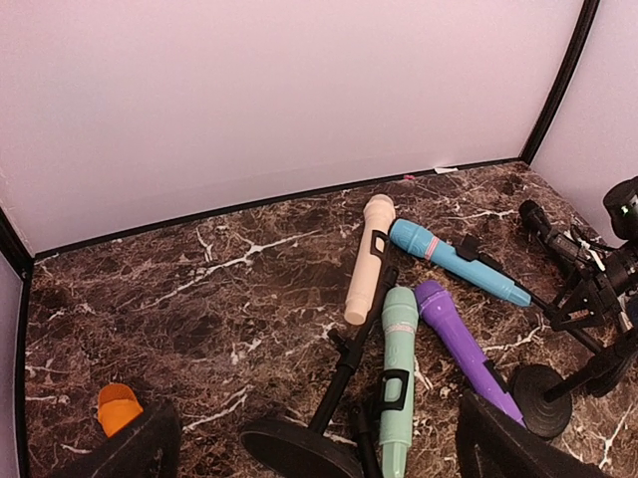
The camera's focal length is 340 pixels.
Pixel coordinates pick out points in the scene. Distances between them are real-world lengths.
Distance, pixel 463,436 to pixel 124,384? -> 13.2 inches
What's farther from the viewpoint: pixel 213,179 or pixel 185,403? -> pixel 213,179
What's the depth to pixel 537,49? -> 22.3 inches
Work out how far pixel 249,425 is from the camera's viewpoint. -> 9.8 inches
Depth estimate for pixel 463,436, please. -> 3.3 inches
Tell me how far into the scene pixel 140,97 sits, measured from the camera. -> 14.7 inches
Pixel 124,384 is less than 6 inches from camera, true? True or false? -> false
